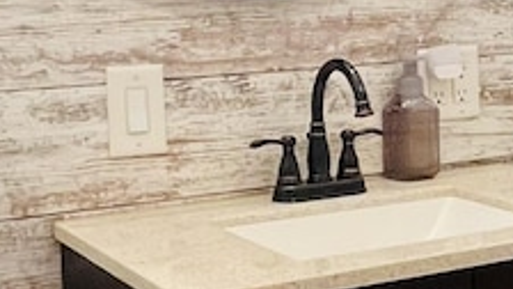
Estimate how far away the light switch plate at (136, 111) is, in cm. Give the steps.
Opposite edges: (135, 65), (139, 157)
Real span ≈ 13.9 cm
Span in pixels = √((139 − 135)² + (157 − 65)²) = 92 px
Focal length ≈ 1270 px
Distance from the camera = focal length × real span ÷ span in pixels = 1270 × 13.9 ÷ 92 = 191.9 cm
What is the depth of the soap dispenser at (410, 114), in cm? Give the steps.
Opposite edges: (411, 61), (410, 182)
Real span ≈ 19.8 cm
Span in pixels = √((411 − 410)² + (182 − 61)²) = 121 px
Distance from the camera = focal length × real span ÷ span in pixels = 1270 × 19.8 ÷ 121 = 207.8 cm
